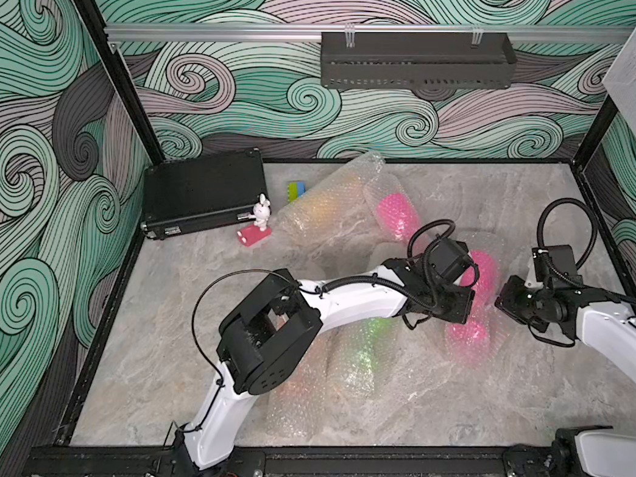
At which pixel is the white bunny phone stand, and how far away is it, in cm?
(262, 211), 102.9 cm
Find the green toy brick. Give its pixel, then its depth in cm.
(293, 190), 116.4 cm
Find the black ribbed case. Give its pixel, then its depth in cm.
(226, 185), 119.6 cm
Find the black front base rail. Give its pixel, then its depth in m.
(527, 466), 0.747 m
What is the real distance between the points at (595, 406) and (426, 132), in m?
0.73
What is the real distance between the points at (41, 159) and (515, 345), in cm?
97.7
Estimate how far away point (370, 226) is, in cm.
109.3
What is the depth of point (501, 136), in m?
1.22
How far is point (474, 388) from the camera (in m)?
0.85
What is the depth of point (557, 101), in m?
1.14
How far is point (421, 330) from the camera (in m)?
0.92
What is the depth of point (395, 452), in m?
0.77
